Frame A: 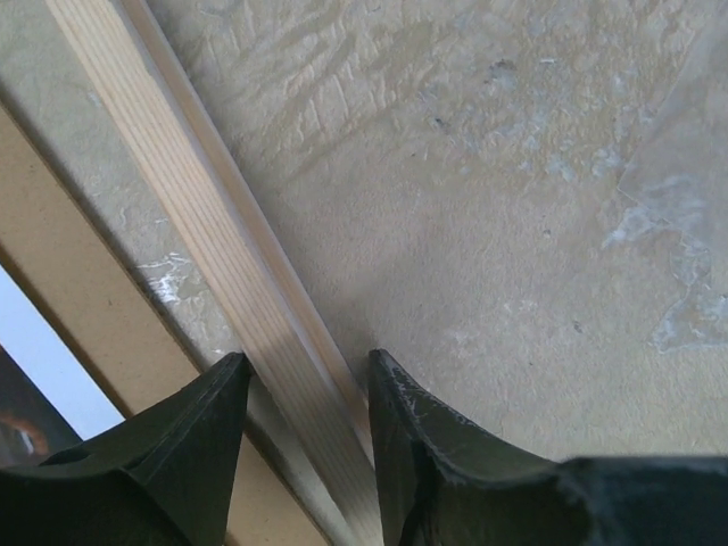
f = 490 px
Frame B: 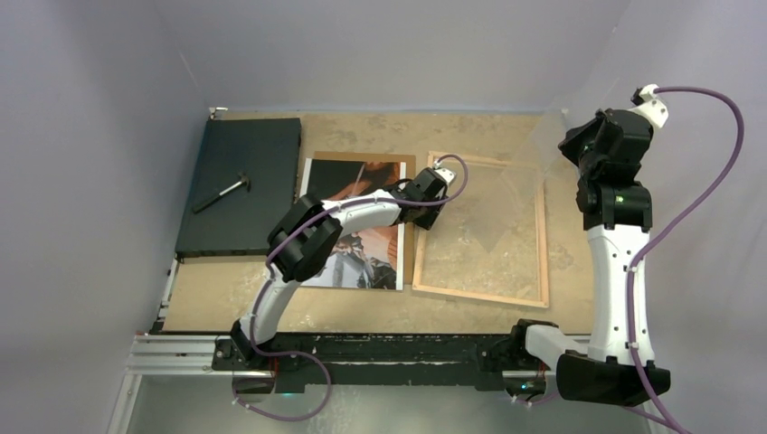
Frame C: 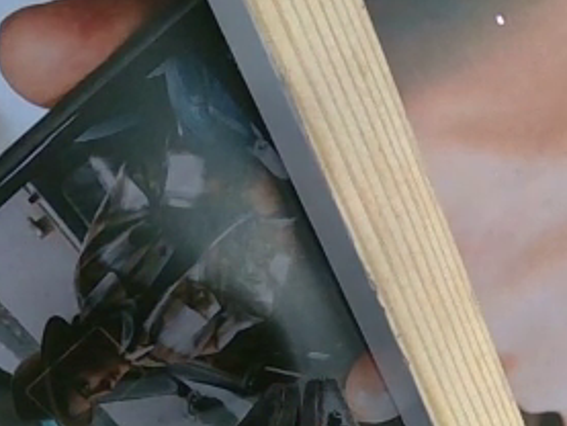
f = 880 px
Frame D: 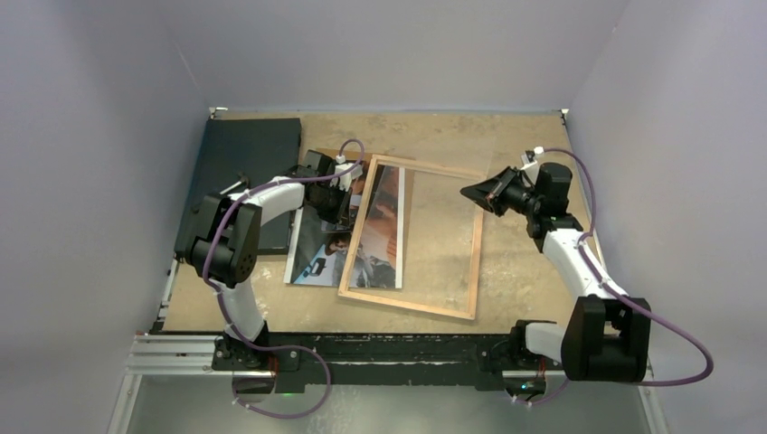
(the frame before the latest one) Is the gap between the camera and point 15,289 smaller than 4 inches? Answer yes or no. no
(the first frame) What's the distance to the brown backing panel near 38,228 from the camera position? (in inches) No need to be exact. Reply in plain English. Approximately 5 inches.
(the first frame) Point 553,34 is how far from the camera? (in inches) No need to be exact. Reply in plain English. Its depth is about 6 inches.
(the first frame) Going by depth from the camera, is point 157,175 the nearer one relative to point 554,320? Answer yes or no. yes
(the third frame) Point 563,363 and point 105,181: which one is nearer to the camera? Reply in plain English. Point 105,181.
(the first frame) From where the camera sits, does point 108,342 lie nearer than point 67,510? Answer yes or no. no
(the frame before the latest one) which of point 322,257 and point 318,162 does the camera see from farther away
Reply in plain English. Point 322,257 is the farther one.
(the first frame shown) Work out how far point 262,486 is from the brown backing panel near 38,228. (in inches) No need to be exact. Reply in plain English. About 4 inches.
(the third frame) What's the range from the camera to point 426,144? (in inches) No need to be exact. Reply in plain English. I'd say 6 inches.
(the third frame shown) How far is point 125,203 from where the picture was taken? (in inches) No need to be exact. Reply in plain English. Point 125,203 sits about 5 inches away.
